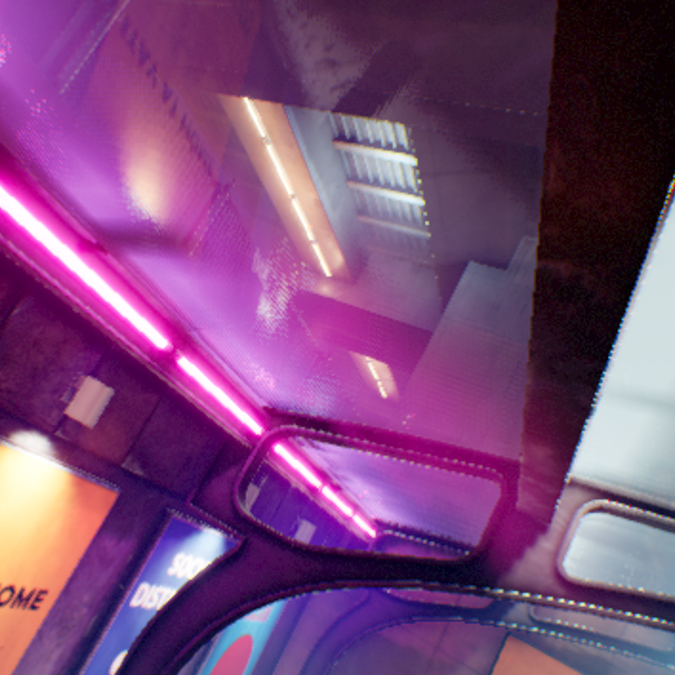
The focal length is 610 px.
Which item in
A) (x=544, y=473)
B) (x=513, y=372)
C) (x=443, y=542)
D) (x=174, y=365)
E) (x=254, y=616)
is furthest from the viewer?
(x=513, y=372)

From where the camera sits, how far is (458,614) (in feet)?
40.6

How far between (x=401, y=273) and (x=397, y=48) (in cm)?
1252

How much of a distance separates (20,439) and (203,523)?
12.7 feet

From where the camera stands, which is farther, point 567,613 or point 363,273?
point 363,273

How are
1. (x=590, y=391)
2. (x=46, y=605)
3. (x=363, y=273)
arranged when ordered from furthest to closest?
1. (x=363, y=273)
2. (x=46, y=605)
3. (x=590, y=391)

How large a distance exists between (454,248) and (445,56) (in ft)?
26.2

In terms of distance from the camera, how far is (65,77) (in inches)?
196

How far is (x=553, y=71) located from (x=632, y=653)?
12.7m

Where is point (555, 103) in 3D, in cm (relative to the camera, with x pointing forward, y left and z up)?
(165, -53, 58)

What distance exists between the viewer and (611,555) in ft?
45.0

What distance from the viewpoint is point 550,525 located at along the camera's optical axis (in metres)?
6.04

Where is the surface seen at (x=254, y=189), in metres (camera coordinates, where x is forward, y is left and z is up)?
(22.83, 3.22, 5.48)

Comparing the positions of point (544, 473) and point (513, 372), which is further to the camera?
point (513, 372)

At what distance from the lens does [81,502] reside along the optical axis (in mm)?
5976

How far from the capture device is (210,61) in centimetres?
1235

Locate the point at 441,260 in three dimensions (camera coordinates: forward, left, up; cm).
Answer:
(1827, -285, 218)

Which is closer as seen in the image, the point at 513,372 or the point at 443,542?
the point at 443,542

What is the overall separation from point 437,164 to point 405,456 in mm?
9615

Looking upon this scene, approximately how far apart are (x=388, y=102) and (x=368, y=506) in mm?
9223

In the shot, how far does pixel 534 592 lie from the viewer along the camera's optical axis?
19.1 ft

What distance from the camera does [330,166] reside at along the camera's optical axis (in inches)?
716

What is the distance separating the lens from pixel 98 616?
23.4 feet
